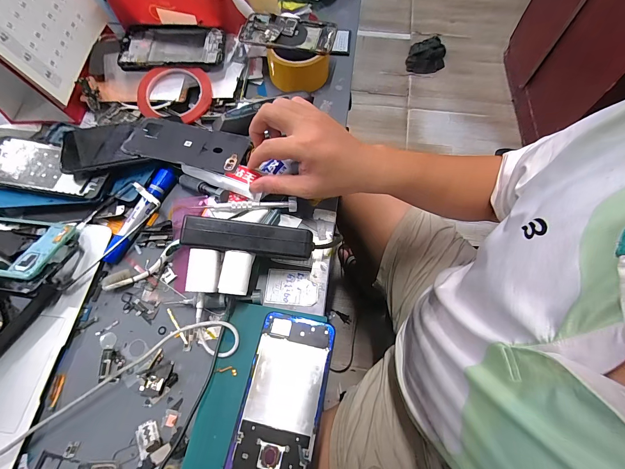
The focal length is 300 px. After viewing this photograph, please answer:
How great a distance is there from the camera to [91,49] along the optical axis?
1.504 feet

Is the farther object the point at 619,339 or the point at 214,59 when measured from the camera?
the point at 214,59

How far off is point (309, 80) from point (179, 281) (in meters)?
0.346

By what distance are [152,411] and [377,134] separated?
134.7cm

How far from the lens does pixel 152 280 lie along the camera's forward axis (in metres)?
0.341

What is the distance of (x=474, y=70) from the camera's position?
60.19 inches

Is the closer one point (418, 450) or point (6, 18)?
point (6, 18)

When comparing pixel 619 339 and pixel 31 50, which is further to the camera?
pixel 31 50

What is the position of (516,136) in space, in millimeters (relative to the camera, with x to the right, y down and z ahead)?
(916, -442, 1332)

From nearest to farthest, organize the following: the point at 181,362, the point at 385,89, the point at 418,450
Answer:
the point at 181,362, the point at 418,450, the point at 385,89

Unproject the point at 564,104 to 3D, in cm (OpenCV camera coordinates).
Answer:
(95.5, -49.3, 112.3)

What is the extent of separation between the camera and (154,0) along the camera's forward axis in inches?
18.38

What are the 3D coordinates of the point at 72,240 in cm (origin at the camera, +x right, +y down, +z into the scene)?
(-27.8, 0.6, 34.4)

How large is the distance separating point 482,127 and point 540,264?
1.363 metres

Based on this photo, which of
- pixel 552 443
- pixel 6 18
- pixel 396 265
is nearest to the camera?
pixel 552 443

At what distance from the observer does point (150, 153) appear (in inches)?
14.89

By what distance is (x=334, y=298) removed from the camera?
1.056 m

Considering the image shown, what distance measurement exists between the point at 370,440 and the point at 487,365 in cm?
29.9

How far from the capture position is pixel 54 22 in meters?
0.412

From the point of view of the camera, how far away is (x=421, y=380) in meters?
0.386

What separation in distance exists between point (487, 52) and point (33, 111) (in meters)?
1.913

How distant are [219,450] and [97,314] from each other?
0.645ft

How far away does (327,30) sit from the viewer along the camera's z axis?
0.454m
